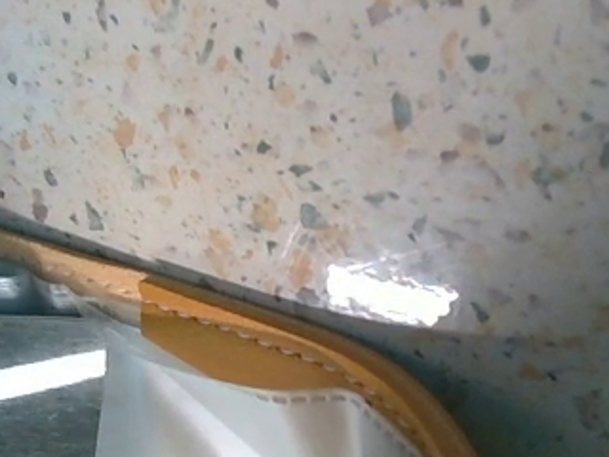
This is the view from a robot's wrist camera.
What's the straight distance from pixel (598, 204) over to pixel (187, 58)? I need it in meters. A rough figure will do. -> Roughly 0.05 meters.
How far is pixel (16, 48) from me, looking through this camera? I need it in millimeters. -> The camera is 96 millimeters from pixel (16, 48).
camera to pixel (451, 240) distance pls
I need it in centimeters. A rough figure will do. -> 7 centimeters from the camera.
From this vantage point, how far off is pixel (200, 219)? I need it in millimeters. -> About 89 millimeters from the camera.
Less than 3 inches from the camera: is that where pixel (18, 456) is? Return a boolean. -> False
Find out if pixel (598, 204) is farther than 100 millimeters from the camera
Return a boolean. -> False
